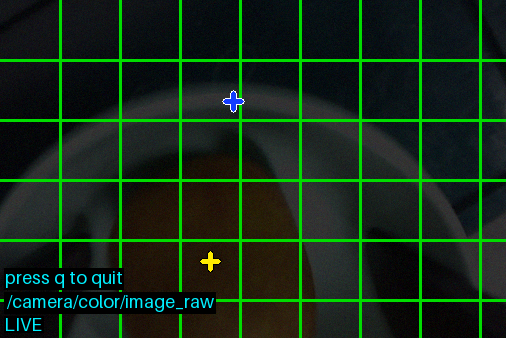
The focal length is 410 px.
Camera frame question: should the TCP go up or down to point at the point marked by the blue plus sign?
In the picture, up.
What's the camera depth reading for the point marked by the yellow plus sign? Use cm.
Roughly 10.3 centimeters.
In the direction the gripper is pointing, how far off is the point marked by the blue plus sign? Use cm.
1.5 centimeters from the fingertips.
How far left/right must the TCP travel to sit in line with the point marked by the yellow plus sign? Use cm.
0.6 centimeters left, more or less.
